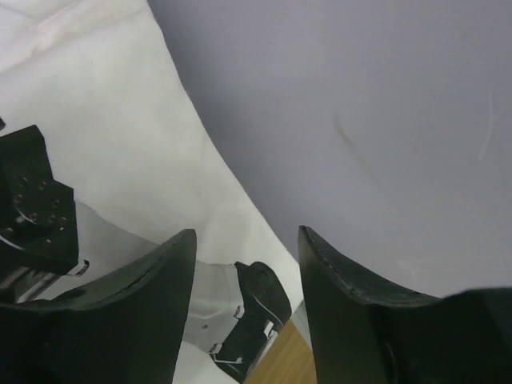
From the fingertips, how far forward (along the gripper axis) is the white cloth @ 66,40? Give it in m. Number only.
0.053
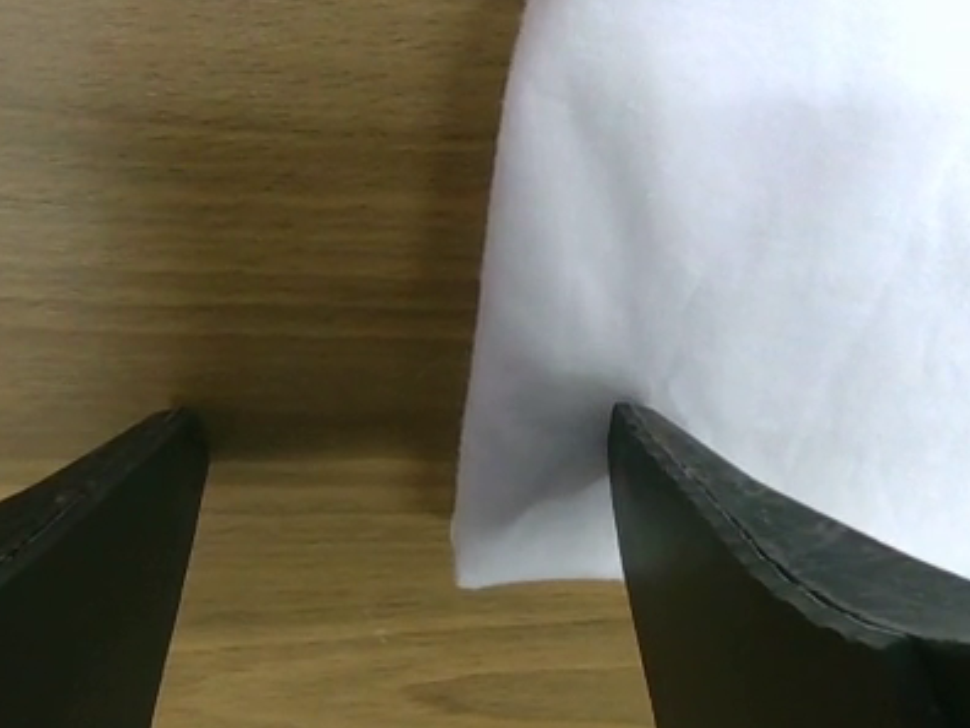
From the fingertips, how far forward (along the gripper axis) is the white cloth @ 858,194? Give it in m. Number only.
0.015
